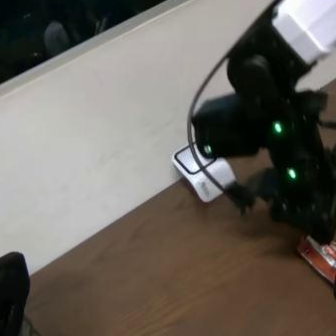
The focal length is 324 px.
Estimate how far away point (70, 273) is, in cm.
65.7
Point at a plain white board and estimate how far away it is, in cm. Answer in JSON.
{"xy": [78, 167], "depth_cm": 68.9}
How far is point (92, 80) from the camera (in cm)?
65.0
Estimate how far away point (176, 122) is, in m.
0.74
